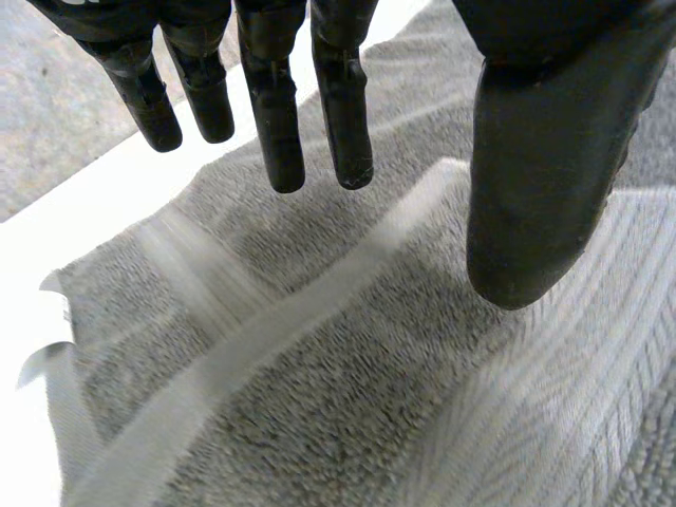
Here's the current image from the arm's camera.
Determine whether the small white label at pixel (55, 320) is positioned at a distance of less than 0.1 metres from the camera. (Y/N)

N.

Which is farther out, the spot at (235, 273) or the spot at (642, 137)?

The spot at (235, 273).

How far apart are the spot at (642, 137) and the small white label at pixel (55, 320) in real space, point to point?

About 0.282 metres.

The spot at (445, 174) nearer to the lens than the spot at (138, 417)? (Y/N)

N.

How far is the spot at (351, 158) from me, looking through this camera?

About 0.156 metres.

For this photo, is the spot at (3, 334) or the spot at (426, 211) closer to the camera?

The spot at (426, 211).

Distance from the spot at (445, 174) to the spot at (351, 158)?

About 0.053 metres.

